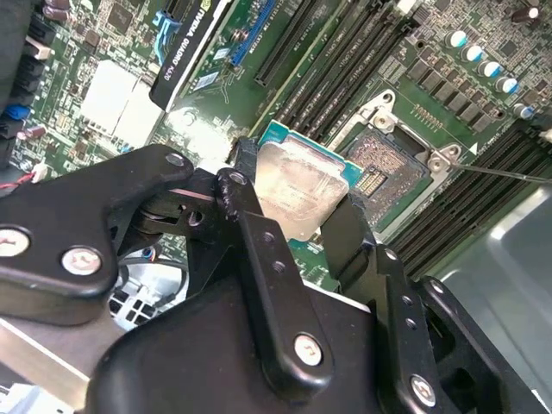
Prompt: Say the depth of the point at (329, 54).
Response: 19.5 cm.

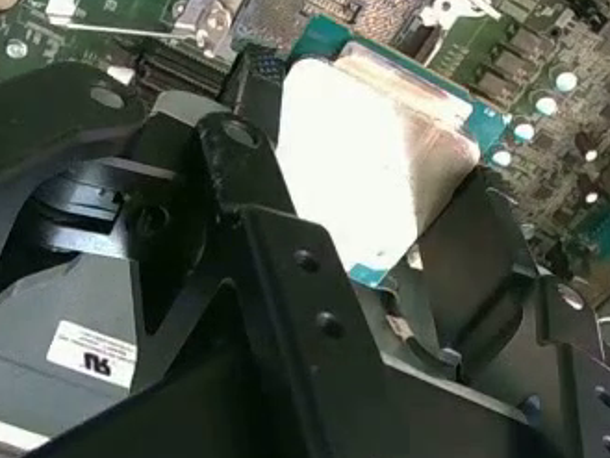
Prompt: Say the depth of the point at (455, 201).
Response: 15.0 cm.

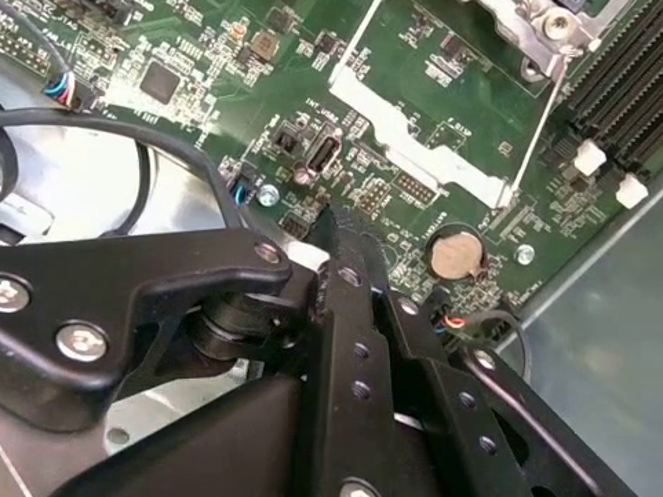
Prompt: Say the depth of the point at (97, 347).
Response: 6.8 cm.

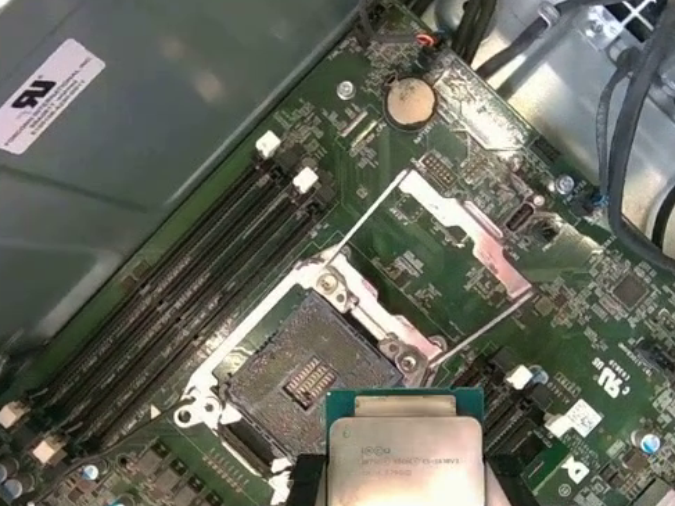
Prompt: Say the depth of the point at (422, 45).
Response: 21.6 cm.

